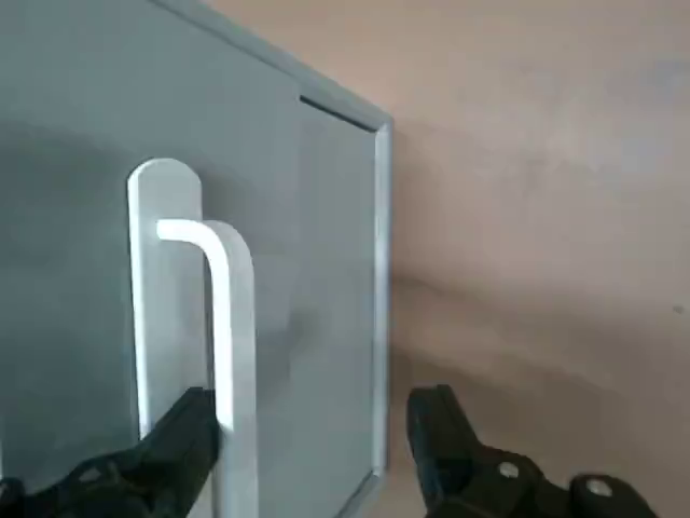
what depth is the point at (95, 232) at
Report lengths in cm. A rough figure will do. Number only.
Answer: 13
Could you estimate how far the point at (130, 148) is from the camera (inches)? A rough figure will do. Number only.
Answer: 6
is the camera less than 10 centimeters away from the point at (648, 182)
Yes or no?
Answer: no
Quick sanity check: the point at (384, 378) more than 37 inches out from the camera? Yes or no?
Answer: no
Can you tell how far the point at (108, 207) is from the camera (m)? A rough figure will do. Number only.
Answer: 0.13
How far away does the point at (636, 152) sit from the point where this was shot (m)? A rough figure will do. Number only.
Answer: 0.29
